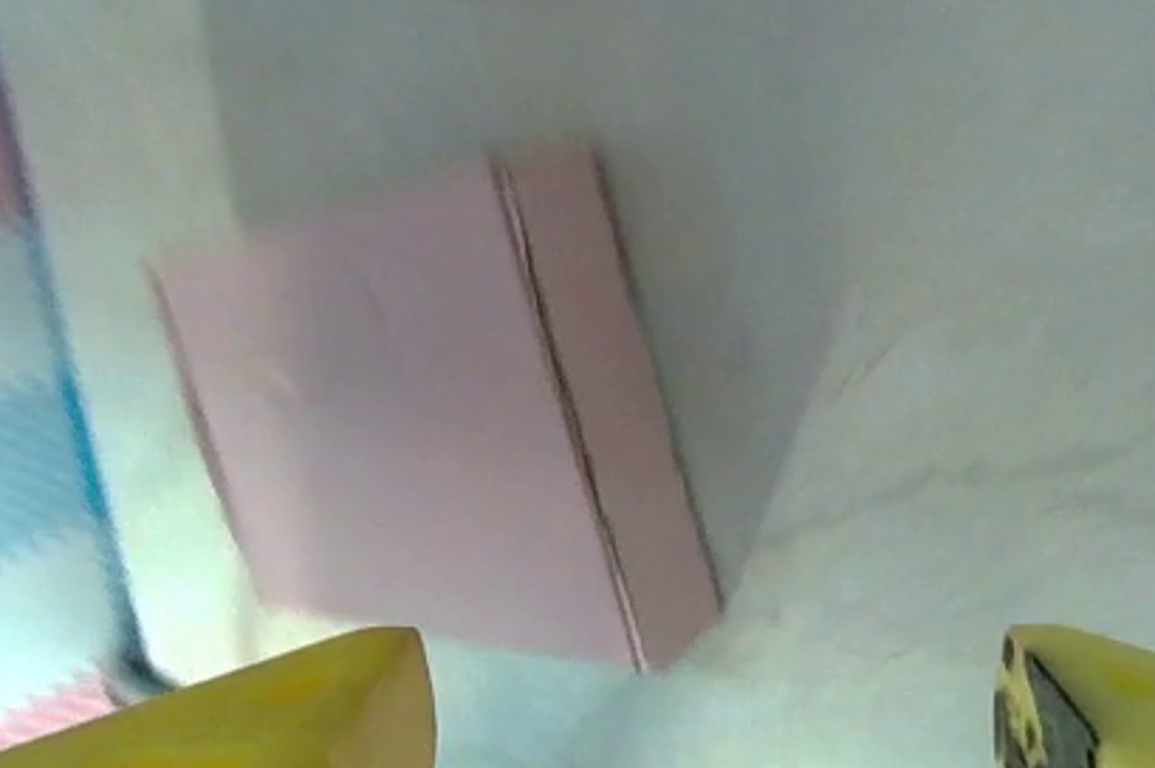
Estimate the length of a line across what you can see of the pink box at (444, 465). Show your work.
Real span ~ 12.3 cm
Opposite edges: (370, 205), (495, 645)
Span in the image = sqrt((495 - 370)**2 + (645 - 205)**2) = 457 px
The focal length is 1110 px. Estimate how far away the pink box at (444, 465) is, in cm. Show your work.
Distance from the camera = focal length * real span / span in the image = 1110 * 12.3 / 457 = 29.9 cm
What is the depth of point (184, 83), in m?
0.412
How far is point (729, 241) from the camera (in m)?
0.265
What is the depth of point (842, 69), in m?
0.235
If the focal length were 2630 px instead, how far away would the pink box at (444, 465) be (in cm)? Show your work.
Distance from the camera = focal length * real span / span in the image = 2630 * 12.3 / 457 = 70.8 cm
